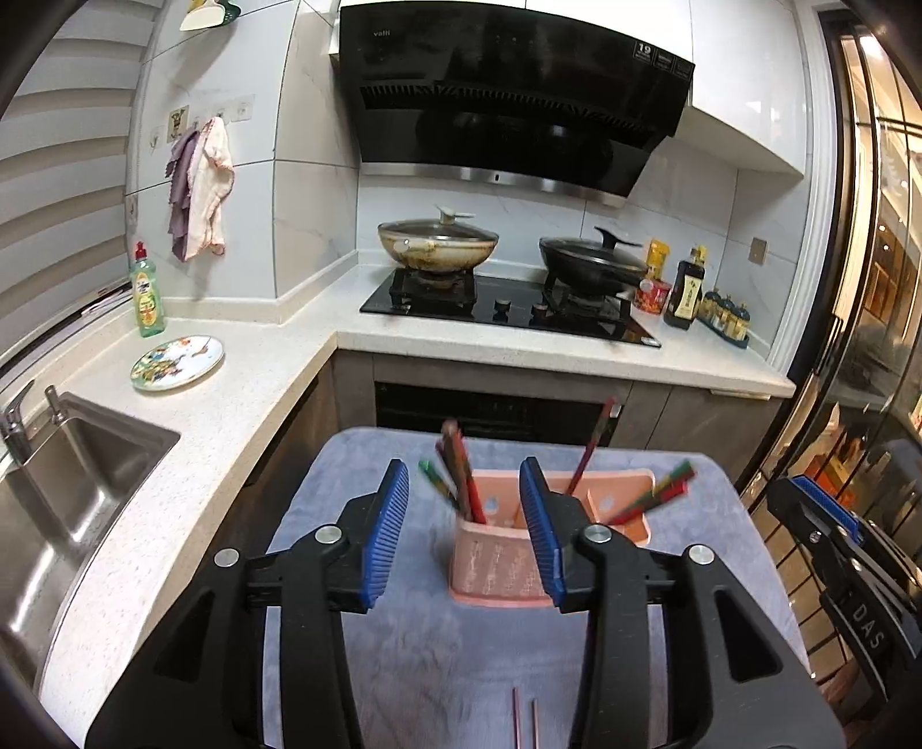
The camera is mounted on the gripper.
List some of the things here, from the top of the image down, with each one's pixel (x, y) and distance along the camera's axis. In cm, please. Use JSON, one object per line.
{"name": "white towel", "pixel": [211, 175], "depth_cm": 50.3}
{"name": "black frying pan", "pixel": [592, 268], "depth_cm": 81.3}
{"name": "green dish soap bottle", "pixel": [684, 301], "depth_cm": 94.9}
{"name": "black gas stove", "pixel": [551, 305], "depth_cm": 94.6}
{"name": "decorated white plate", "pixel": [180, 362], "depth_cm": 50.5}
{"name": "chopstick", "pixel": [430, 472], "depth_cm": 21.2}
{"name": "chopstick", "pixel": [674, 485], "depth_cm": 20.7}
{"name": "pink plastic basket", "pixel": [494, 564], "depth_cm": 27.4}

